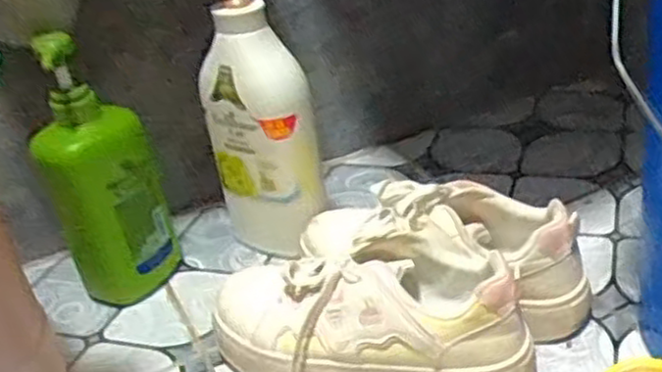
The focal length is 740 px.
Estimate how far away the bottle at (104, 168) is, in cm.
63.0
